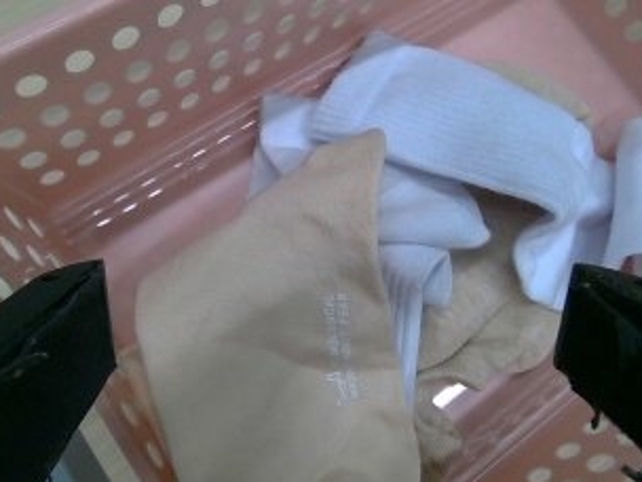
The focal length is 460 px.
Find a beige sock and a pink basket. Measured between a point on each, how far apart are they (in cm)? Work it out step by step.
Beige sock: at (265, 328), depth: about 14.7 cm
Pink basket: at (53, 153), depth: about 15.8 cm
Offset across the image: about 9.5 cm
Depth offset = 15.8 - 14.7 = 1.1 cm
Distance = sqrt(offset across the image^2 + depth offset^2) = sqrt(9.5^2 + 1.1^2) = 9.6 cm
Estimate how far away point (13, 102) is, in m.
0.129
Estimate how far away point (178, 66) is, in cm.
16.0
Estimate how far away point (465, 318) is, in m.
0.170
